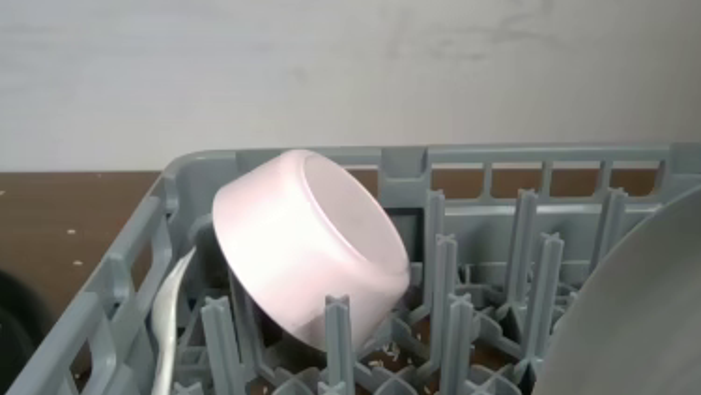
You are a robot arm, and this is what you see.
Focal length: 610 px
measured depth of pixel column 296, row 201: 305 mm.
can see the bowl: True.
